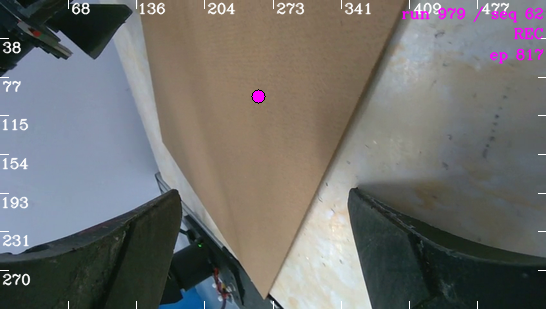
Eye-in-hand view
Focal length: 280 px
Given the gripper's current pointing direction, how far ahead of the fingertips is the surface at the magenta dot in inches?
Looks like 2.8 in.
